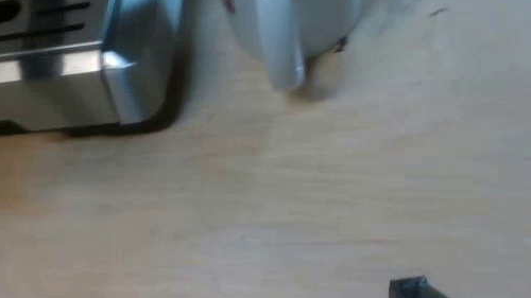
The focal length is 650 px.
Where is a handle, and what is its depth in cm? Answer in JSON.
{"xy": [277, 24], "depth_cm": 30.7}
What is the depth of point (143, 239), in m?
0.344
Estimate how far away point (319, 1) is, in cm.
34.6
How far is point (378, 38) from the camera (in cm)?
37.2
